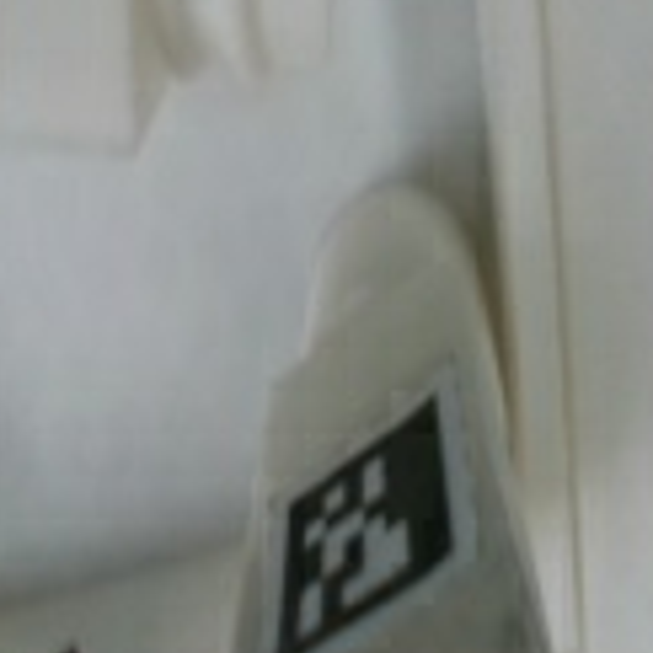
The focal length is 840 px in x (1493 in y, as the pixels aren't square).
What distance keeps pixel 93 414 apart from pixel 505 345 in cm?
7.4

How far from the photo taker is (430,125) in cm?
14.3

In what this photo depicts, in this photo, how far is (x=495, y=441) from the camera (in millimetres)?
93

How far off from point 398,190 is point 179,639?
57mm

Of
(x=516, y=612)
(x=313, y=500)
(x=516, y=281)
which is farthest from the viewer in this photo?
(x=516, y=281)

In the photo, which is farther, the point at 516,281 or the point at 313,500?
the point at 516,281

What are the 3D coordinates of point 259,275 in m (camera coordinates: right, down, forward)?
(-0.012, -0.005, 0.149)

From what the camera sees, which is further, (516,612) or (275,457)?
(275,457)

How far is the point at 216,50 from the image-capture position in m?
0.118

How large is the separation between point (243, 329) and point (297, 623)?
0.066 metres

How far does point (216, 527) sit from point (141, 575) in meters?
0.015

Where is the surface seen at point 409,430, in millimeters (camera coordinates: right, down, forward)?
(10, 7, 98)

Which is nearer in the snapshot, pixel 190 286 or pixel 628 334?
pixel 628 334

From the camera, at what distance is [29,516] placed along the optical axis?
0.160m

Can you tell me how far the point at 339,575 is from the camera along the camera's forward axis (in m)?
0.090

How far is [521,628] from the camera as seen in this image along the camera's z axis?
71mm

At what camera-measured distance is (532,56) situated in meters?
0.115

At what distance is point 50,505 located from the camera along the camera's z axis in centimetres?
15.9

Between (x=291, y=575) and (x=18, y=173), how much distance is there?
0.077 metres

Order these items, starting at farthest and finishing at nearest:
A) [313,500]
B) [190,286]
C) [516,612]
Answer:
[190,286] > [313,500] > [516,612]

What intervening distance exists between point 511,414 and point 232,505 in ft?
0.180

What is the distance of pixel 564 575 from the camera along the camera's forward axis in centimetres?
13.2

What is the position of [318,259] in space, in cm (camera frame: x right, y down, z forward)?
(-0.1, -0.7, 14.7)
